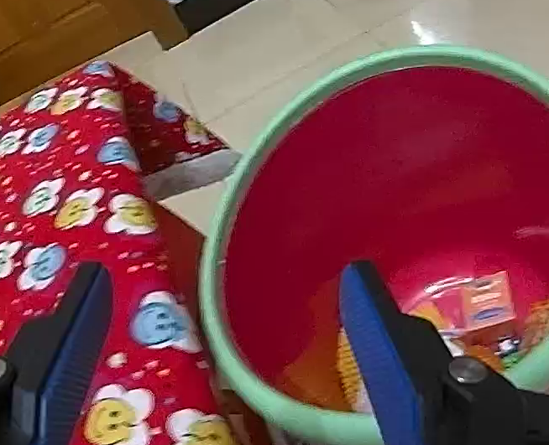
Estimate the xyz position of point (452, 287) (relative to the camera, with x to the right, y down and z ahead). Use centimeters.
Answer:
(16.6, 6.4, 46.3)

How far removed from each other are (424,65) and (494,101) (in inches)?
2.04

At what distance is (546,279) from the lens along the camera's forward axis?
0.40m

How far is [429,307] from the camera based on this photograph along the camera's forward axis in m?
0.47

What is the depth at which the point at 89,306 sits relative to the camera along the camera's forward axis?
0.331ft

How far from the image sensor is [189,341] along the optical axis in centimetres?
25.0

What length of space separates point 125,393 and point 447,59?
268 millimetres

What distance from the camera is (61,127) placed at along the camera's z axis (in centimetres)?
41.8

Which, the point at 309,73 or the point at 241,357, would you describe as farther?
the point at 309,73

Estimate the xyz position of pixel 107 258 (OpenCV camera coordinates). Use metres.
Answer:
(-0.098, 0.023, 0.294)

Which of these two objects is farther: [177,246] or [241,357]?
[177,246]

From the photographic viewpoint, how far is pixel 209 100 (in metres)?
1.34

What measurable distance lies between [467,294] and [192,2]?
139.9 cm

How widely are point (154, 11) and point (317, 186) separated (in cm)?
136.2

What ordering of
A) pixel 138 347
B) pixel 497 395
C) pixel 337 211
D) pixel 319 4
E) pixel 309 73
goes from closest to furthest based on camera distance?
pixel 497 395 < pixel 138 347 < pixel 337 211 < pixel 309 73 < pixel 319 4

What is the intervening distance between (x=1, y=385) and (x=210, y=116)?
127.4 centimetres

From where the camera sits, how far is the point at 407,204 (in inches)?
16.16

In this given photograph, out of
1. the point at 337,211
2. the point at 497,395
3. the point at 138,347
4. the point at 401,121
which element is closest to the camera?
the point at 497,395

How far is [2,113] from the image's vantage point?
1819mm

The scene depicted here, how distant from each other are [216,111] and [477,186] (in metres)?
1.01

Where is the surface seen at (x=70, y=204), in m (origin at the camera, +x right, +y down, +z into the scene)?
(-0.141, -0.010, 0.340)

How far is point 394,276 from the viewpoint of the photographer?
46.7cm

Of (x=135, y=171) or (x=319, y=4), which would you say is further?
(x=319, y=4)
